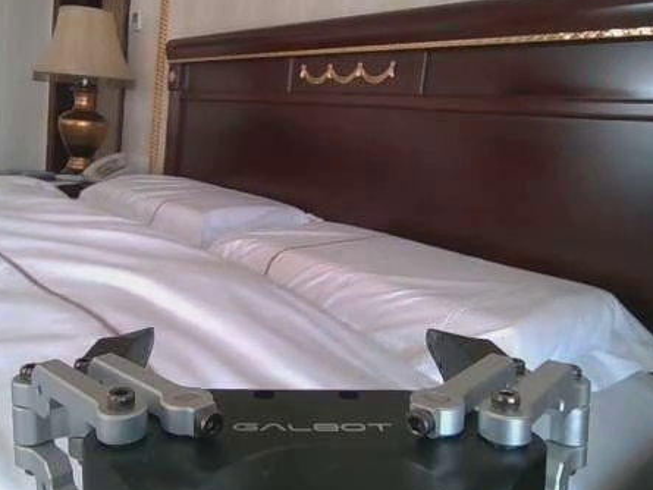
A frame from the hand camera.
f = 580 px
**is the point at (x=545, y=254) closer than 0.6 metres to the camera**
no

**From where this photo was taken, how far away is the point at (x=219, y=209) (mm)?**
1422

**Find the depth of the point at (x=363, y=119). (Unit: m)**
1.450

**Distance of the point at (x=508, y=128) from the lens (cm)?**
117.6

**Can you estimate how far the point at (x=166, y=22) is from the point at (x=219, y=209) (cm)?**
123.3

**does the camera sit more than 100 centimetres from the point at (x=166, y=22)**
yes

